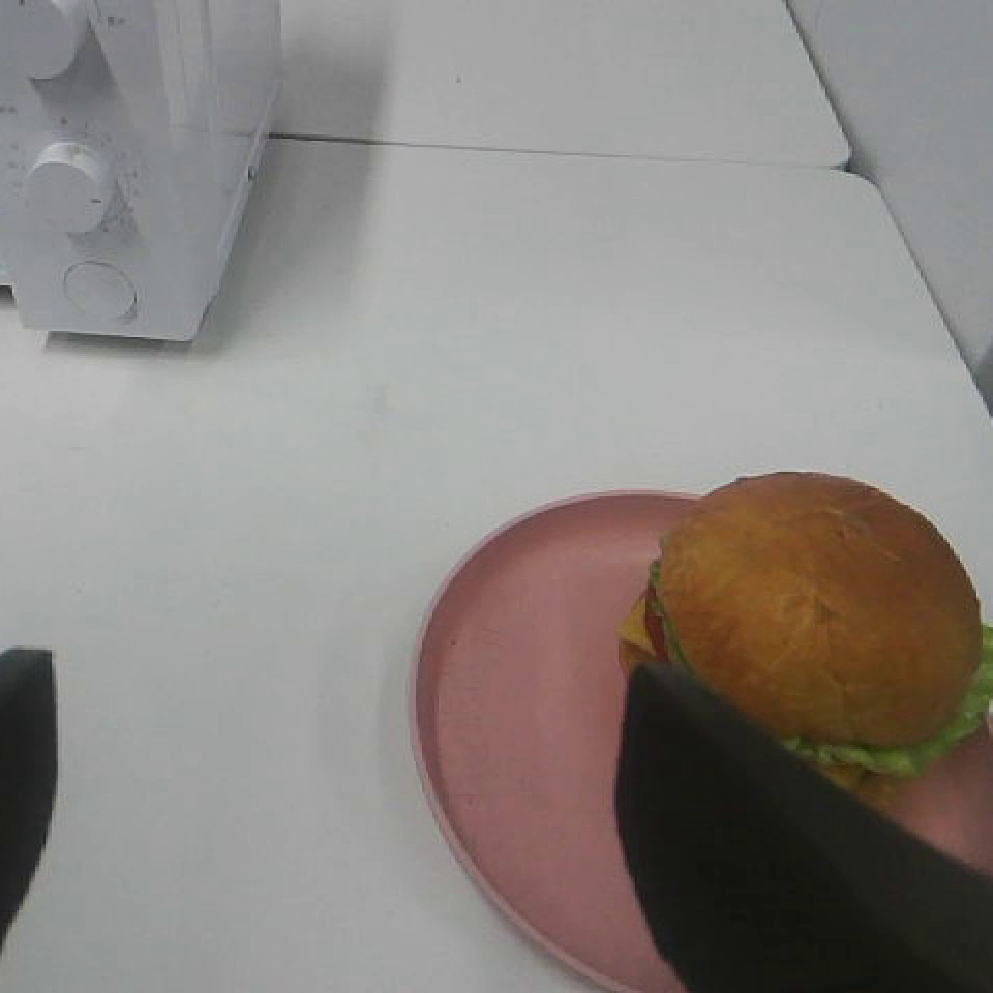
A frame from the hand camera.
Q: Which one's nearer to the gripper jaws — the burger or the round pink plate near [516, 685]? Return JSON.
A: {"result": "burger"}
